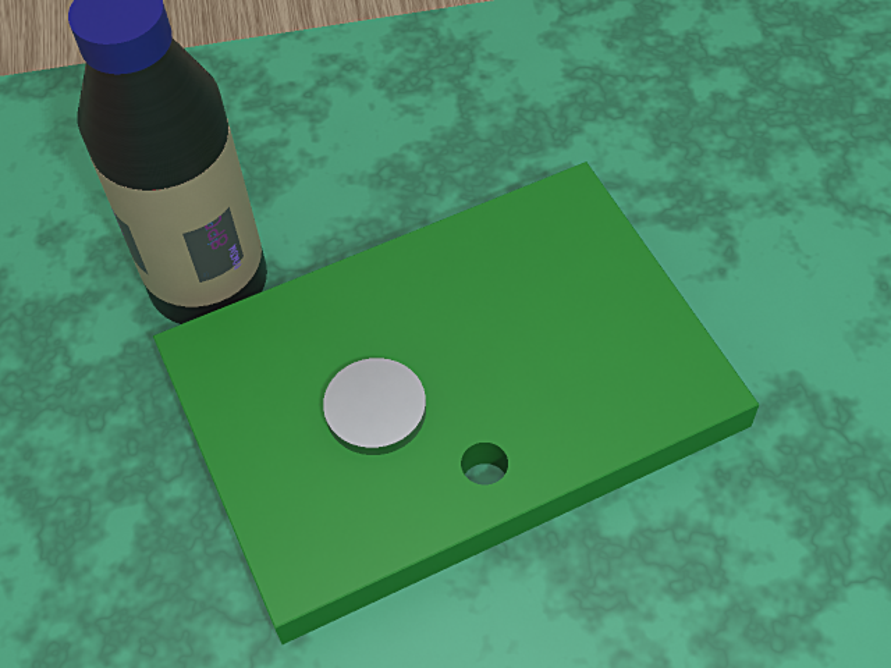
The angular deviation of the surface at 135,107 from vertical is 22°.
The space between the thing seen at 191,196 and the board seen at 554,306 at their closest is 5 millimeters.
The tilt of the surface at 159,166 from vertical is 1°.
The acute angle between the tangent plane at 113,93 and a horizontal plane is 68°.
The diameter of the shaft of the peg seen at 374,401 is 37 millimeters.
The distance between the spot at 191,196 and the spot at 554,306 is 144 millimeters.
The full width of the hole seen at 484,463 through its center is 17 millimeters.
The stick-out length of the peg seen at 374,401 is 6 millimeters.
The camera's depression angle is 58°.
